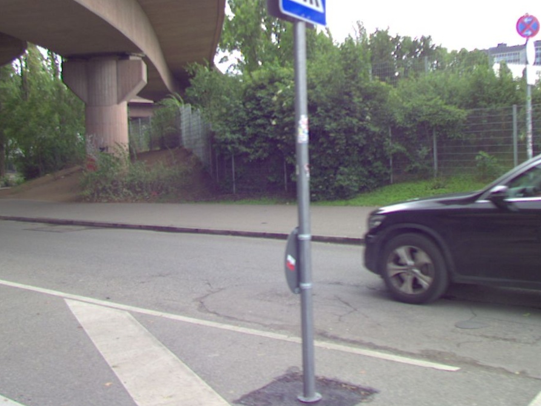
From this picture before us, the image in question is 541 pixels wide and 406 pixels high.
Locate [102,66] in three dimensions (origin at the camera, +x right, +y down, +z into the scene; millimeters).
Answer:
(-7782, -6134, 27707)

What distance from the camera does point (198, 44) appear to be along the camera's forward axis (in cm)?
4063

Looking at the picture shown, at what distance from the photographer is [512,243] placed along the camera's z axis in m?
5.64

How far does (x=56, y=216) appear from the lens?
19548 millimetres

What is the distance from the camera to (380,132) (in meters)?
18.0

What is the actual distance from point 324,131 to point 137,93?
1386 centimetres

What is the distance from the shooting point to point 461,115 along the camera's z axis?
17.2 meters

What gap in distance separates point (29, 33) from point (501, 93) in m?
16.2

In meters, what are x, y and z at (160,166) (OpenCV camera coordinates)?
(-5.39, -1.76, 29.69)

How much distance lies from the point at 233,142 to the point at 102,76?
10.4 meters

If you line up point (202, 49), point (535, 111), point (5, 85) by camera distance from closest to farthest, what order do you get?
point (535, 111) < point (202, 49) < point (5, 85)

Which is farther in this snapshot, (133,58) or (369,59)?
(133,58)

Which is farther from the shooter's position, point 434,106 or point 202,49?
point 202,49

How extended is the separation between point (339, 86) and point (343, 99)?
0.40 meters

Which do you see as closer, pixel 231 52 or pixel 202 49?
pixel 202 49

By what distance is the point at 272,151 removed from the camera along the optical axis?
20.3 metres

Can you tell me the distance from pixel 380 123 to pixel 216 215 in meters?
5.79

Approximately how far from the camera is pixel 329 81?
19.0m

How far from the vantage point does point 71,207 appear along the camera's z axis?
22934 mm

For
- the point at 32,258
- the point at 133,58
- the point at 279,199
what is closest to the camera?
the point at 32,258

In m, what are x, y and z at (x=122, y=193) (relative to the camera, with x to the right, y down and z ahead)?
(-5.85, -0.37, 23.96)

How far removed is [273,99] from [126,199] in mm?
7259

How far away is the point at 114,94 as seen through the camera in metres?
28.0
